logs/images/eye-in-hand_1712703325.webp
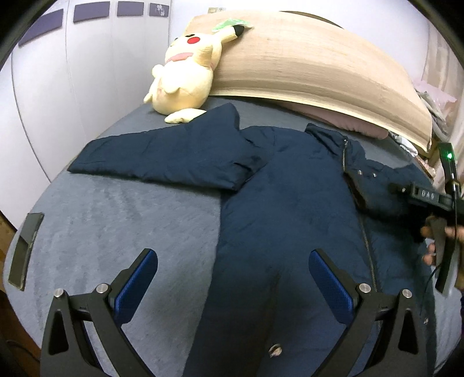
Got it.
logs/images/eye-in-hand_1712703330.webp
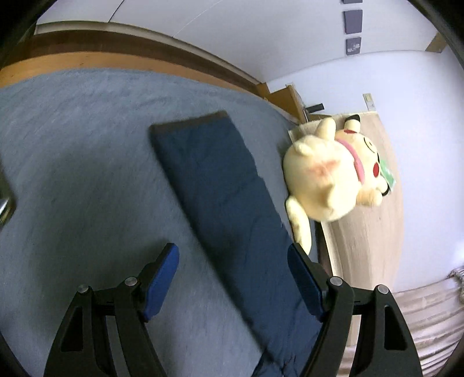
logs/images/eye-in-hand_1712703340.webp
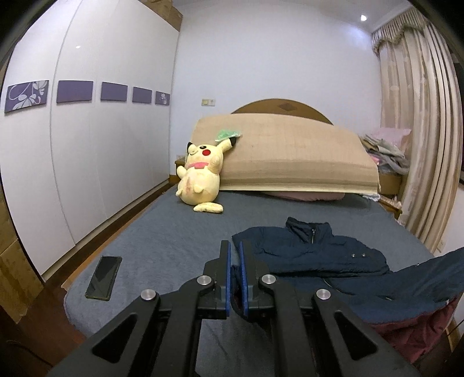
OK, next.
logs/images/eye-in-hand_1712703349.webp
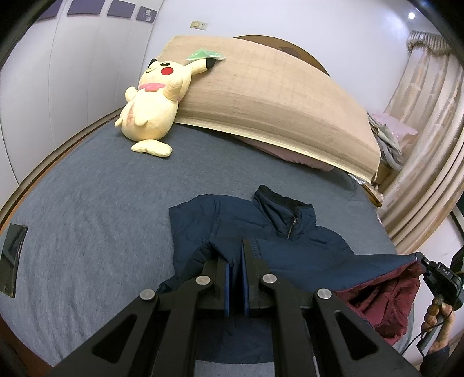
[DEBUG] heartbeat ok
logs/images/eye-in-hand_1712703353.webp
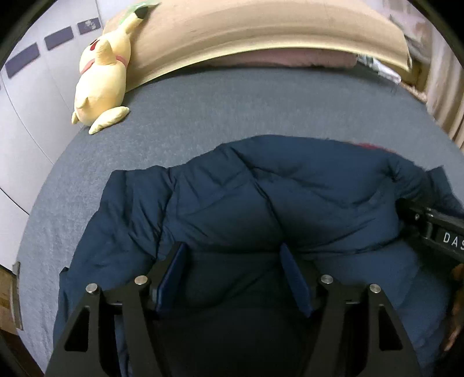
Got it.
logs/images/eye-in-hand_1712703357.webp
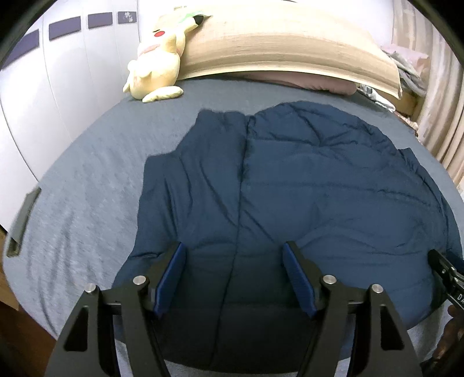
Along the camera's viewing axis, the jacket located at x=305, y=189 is 14.3 centimetres out.
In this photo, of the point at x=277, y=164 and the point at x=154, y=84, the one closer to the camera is the point at x=277, y=164.
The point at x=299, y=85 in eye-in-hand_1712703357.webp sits 53.5 centimetres from the camera.
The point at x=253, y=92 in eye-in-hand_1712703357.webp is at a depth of 48.4 centimetres.
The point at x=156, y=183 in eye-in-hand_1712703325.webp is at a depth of 24.6 centimetres.
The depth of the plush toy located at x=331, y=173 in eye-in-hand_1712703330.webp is 29.1 centimetres.
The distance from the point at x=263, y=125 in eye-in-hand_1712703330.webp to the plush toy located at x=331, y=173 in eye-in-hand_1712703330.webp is 15.3 centimetres.
